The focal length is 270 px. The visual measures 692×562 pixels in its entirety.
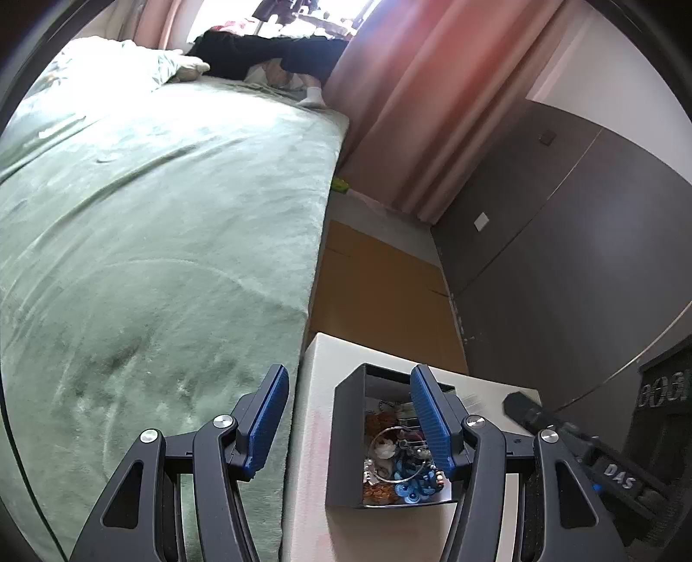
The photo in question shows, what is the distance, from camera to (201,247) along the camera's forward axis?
28.2cm

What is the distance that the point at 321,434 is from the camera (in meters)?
0.215

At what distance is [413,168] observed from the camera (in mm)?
1373

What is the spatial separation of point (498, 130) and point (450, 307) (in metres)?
1.105

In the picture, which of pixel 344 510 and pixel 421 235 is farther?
pixel 421 235

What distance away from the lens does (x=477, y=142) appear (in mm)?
1201

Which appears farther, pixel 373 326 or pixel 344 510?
pixel 373 326

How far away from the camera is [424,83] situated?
1.003 metres

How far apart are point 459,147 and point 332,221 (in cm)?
87.9

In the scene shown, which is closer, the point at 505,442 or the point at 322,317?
the point at 505,442

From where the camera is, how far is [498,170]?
1.180 m

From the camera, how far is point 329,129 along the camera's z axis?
863 mm

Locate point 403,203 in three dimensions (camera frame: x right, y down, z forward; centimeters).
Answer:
(35.0, -60.9, 156.9)

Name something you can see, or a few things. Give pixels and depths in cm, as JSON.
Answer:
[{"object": "white table", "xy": [312, 432], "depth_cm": 21.2}, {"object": "dark jewelry box", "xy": [346, 432], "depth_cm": 19.4}, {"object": "green bed", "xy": [173, 238], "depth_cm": 26.8}]

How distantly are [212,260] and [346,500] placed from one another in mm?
275

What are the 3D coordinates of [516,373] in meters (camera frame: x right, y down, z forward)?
(0.613, 0.263, 0.807)

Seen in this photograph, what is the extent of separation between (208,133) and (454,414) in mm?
694

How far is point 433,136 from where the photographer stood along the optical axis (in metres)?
1.212
